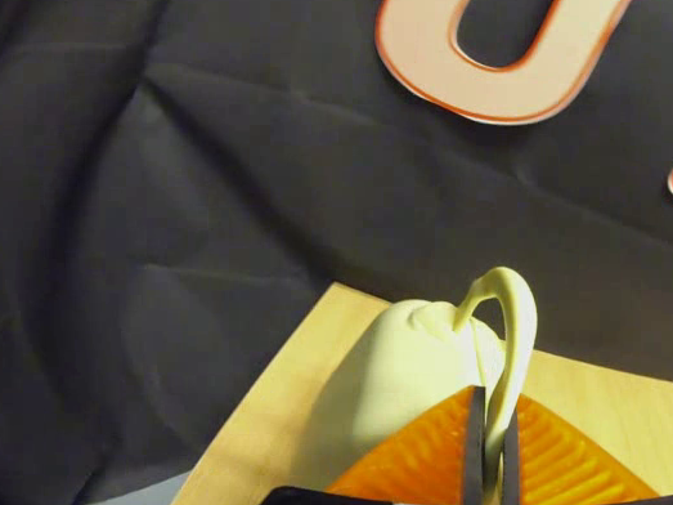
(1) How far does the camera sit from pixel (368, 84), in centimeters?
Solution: 52.0 centimeters.
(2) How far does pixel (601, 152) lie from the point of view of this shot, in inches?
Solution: 17.5 inches.
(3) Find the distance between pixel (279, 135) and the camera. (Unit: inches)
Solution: 23.9 inches.
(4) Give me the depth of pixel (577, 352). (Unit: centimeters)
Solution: 66.5 centimeters.
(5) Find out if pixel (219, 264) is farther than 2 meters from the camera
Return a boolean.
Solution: False
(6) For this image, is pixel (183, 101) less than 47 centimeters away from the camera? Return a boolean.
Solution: False
